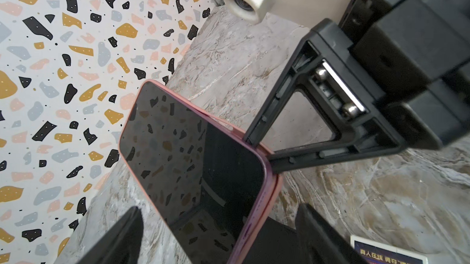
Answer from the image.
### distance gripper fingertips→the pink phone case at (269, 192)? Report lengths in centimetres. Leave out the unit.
3.8

